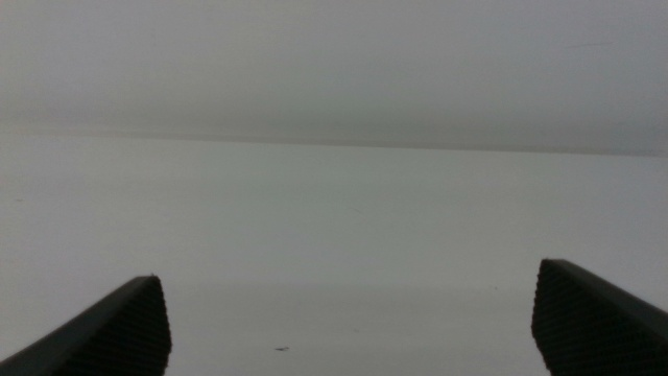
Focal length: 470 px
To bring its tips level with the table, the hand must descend 19.8 cm.
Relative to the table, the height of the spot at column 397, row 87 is 5.3 cm.
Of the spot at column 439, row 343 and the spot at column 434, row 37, the spot at column 439, row 343 is lower.
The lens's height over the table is 29.0 cm.
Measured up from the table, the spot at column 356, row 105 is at 2.1 cm.
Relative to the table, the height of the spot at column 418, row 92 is 4.8 cm.
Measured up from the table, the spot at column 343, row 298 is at 0.0 cm.
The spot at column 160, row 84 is 2.7 cm above the table.
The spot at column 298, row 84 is 4.3 cm above the table.
